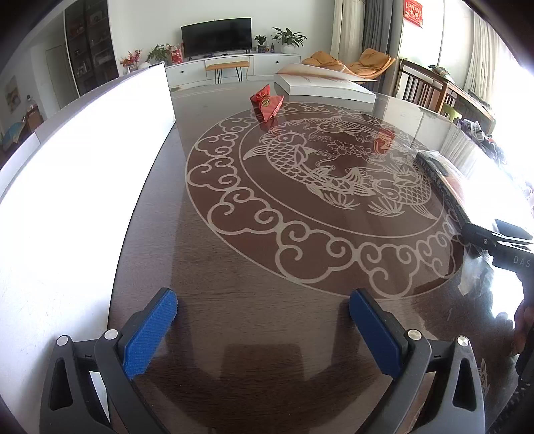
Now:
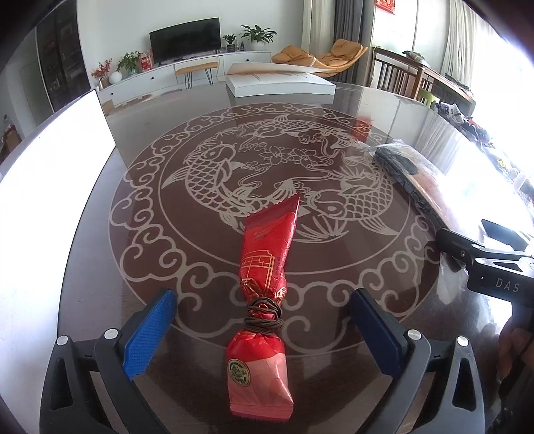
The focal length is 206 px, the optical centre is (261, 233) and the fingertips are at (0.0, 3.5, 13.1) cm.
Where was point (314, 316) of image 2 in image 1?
[390, 269]
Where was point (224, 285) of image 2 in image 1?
[320, 240]
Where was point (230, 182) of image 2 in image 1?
[308, 162]
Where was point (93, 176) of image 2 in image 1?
[158, 142]
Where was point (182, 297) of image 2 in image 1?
[283, 248]
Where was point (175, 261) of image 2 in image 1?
[271, 218]
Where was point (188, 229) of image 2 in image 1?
[278, 194]
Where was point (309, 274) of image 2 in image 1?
[383, 237]
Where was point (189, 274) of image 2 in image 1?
[287, 230]
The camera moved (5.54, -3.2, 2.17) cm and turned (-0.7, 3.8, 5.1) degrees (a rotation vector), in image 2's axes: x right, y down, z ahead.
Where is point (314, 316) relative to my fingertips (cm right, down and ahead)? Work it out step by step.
Same point in image 1: (390, 269)
Lens distortion: large, but it has little effect on this depth
Without the rotation = (390, 269) rotated by (0.7, -3.8, -5.1) degrees = (374, 255)
Disparity in y = 255 − 316 = -61 px
Pixels from centre = 255 − 233 = 22 px
Depth = (focal length × move down − pixels from centre × move ahead) ÷ disparity = (206 × (-3.2) − 22 × 2.17) ÷ (-61) = (-659.2 − 47.74) ÷ (-61) = -706.94 ÷ (-61) = 11.6 cm
Right of the camera ≈ 3.2 cm
Down from the camera ≈ 5.1 cm
Offset = (right, down, depth) − fingertips = (3.2, 5.1, 11.6) − (0.0, 3.5, 13.1) = (3.2, 1.6, -1.5) cm
Between the fingers? maybe
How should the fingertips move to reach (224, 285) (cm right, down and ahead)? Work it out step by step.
Same point in image 1: (320, 240)
Lens distortion: small
Without the rotation = (320, 240) rotated by (0.7, -3.8, -5.1) degrees = (306, 233)
Disparity in x = 306 − 224 = 82 px
Pixels from centre = 306 − 261 = 45 px
Depth = (focal length × move right − pixels from centre × move ahead) ÷ disparity = (206 × 5.54 − 45 × 2.17) ÷ 82 = (1141.24 − 97.65) ÷ 82 = 1043.59 ÷ 82 = 12.7 cm
Right of the camera = (x − centre x) × depth ÷ focal length = (224 − 261) × 12.7 ÷ 206 = -2.3 cm
Down from the camera = (y − centre y) × depth ÷ focal length = (285 − 233) × 12.7 ÷ 206 = 3.2 cm
Offset = (right, down, depth) − fingertips = (-2.3, 3.2, 12.7) − (0.0, 3.5, 13.1) = (-2.3, -0.3, -0.4) cm
Between the fingers? maybe
